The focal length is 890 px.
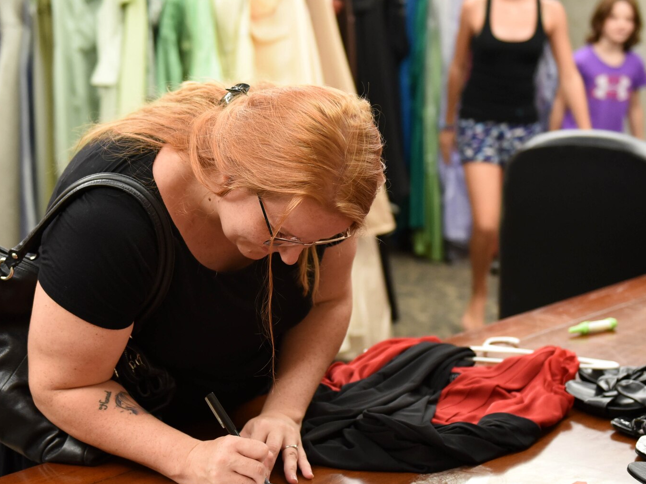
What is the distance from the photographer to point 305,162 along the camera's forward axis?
3.52 ft

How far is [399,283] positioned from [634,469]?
11.1ft

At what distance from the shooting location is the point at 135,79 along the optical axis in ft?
8.96

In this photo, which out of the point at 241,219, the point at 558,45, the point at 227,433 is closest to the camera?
the point at 241,219

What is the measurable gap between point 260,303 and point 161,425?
0.23m

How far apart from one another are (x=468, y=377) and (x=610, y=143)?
41.3 inches

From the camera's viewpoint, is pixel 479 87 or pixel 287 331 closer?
pixel 287 331

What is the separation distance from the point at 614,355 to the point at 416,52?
3420mm

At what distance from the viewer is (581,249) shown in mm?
2301

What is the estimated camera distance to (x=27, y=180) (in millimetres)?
2988

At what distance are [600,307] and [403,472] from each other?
84 centimetres

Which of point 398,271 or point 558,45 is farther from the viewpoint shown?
point 398,271

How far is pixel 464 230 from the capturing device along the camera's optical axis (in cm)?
490

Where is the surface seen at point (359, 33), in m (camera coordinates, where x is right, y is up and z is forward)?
(0.16, 0.93, 3.94)

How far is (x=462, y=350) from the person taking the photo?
152 centimetres

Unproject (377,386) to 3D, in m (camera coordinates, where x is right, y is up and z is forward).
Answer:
(0.09, -0.24, 1.45)

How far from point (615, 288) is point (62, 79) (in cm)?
182

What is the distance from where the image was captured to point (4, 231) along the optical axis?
9.87 feet

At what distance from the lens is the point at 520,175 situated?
7.66 feet

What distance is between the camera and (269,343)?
140 cm

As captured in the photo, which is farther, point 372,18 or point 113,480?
point 372,18

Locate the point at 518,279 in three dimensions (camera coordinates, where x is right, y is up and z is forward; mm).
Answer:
(525, -101, 2385)

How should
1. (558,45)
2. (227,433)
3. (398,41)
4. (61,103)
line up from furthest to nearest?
(398,41) → (558,45) → (61,103) → (227,433)
